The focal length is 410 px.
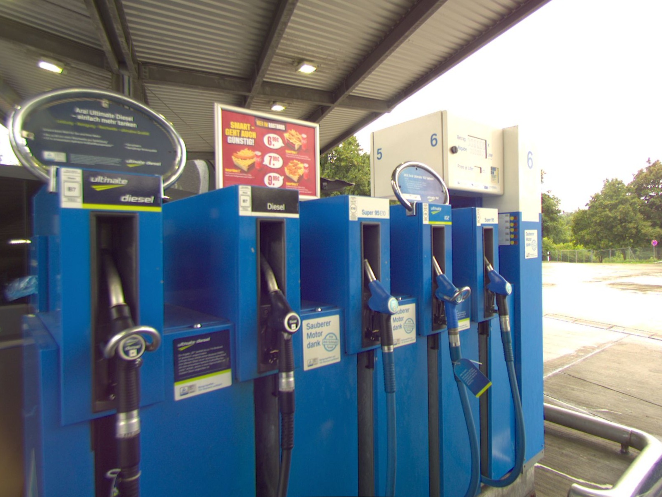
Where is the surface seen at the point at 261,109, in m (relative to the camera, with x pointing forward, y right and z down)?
(1.53, -0.25, -0.49)

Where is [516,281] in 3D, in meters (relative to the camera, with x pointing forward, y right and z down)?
(17.12, 7.89, 1.34)

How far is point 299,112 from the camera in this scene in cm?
161

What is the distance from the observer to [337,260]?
2.01m

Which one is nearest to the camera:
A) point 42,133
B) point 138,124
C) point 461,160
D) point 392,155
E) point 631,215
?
point 138,124

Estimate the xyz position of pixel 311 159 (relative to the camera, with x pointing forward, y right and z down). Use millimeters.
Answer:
(1841, -85, -385)

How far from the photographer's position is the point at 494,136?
202cm

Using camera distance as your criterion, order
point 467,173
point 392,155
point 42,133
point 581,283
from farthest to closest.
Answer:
point 581,283 > point 42,133 > point 392,155 > point 467,173

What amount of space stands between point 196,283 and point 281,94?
51.2 inches

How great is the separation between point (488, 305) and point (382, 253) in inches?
360

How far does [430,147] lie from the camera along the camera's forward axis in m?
2.03

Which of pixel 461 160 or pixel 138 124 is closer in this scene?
pixel 138 124

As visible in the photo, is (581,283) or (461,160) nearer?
(461,160)

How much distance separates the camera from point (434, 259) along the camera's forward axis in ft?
7.30

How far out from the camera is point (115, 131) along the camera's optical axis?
316 inches

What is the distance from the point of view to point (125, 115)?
41.2 inches

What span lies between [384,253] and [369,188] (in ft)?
1.63

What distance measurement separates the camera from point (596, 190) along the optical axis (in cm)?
4966

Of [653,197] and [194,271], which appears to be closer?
[194,271]

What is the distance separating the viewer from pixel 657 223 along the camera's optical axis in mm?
48266

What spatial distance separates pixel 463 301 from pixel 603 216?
48.0m

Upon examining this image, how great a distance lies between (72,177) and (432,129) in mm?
1789

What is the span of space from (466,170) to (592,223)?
6168 cm
